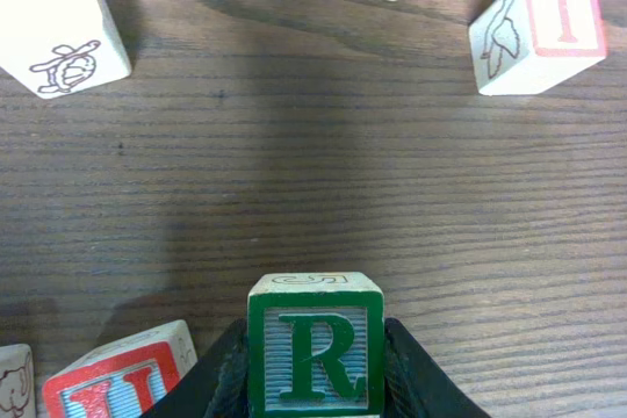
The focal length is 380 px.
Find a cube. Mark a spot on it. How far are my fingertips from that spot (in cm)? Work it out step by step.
Where the fingertips would meet: pixel (305, 343), depth ≈ 9.5 cm
Cube: pixel (315, 311), depth ≈ 7.9 cm
Ahead = object depth - fingertip depth = 7.9 - 9.5 = -1.6 cm
Right of the fingertips ≈ 0.2 cm
Down from the fingertips ≈ -1.2 cm
Straight-line distance = √(ahead² + right² + down²) = √((-1.6)² + 0.2² + (-1.2)²) = 2.0 cm
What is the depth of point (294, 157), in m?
0.14
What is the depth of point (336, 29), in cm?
14.4
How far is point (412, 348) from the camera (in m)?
0.08
